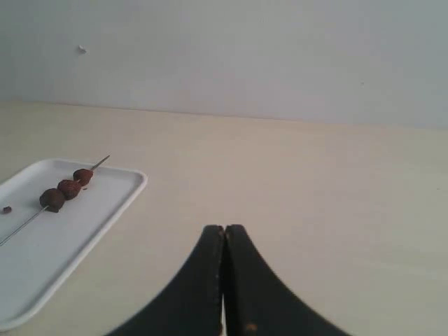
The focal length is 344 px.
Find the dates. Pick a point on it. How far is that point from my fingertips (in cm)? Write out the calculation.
Where the fingertips would meet: pixel (221, 247), depth ≈ 12.0 cm
Dates: pixel (67, 190), depth ≈ 45.7 cm
Ahead = object depth − fingertip depth = 45.7 − 12.0 = 33.7 cm
Right of the fingertips ≈ -20.4 cm
Down from the fingertips ≈ 1.4 cm
Total distance = √(ahead² + right² + down²) = √(33.7² + (-20.4)² + 1.4²) = 39.4 cm
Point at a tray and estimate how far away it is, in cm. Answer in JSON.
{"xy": [106, 210], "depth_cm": 44.3}
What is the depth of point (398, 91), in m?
0.600
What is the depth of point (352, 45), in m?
0.576
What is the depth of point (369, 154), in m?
0.562
